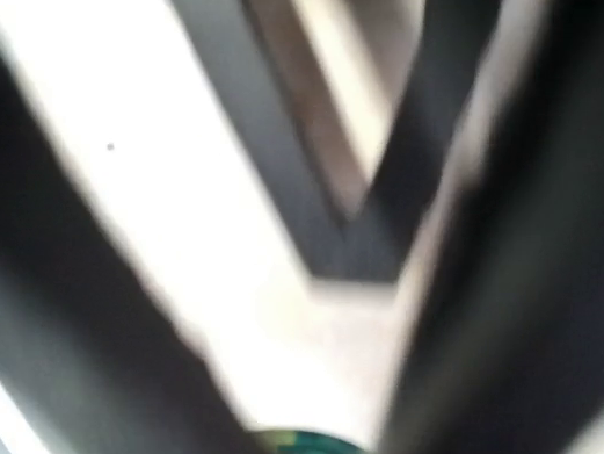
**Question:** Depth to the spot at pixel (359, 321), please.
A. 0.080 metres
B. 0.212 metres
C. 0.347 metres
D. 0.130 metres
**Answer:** D

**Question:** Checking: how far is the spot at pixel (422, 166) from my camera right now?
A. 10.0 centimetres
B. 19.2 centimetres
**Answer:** A

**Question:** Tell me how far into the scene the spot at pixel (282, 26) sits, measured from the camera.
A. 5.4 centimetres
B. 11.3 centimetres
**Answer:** B

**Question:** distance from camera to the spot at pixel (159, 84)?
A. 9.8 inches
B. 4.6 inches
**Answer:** B

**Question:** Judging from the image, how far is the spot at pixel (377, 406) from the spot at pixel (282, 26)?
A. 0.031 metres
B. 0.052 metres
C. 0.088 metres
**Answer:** C

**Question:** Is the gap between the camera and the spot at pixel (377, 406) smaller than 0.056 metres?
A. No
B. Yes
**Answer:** A

